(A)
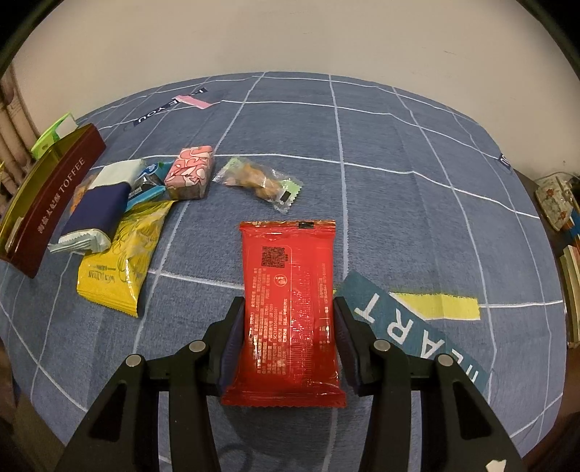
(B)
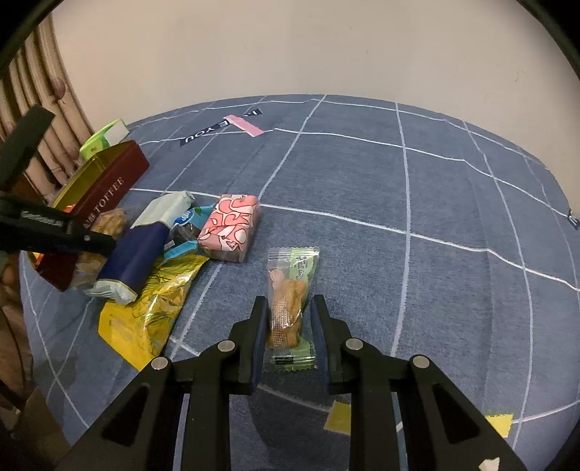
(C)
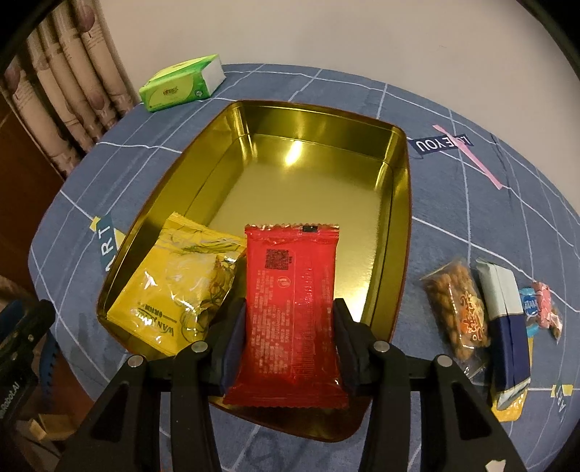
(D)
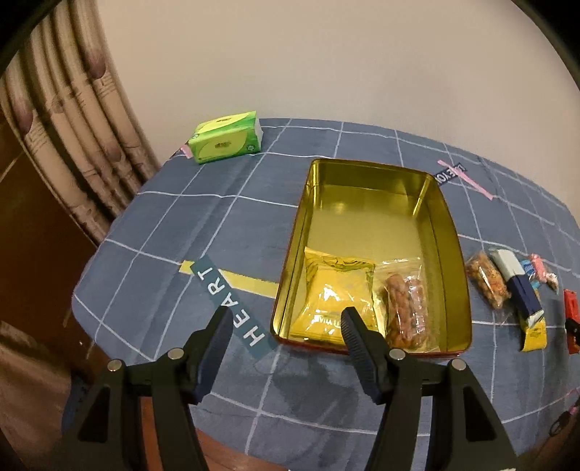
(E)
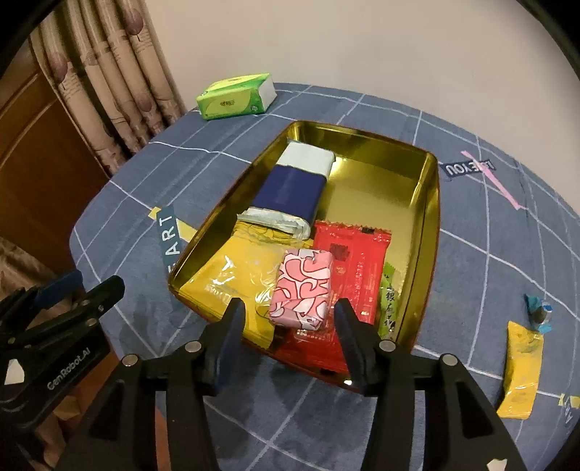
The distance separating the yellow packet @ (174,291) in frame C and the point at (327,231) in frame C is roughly 100mm.
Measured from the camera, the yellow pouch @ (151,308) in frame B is 122mm away.
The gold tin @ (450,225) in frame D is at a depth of 203mm.
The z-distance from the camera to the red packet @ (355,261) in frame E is 156mm.
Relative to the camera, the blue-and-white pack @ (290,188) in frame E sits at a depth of 196mm.
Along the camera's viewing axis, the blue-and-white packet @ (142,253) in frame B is 138mm out.
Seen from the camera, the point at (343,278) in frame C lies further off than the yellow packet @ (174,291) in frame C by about 45mm.
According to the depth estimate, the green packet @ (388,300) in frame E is 151mm from the camera.
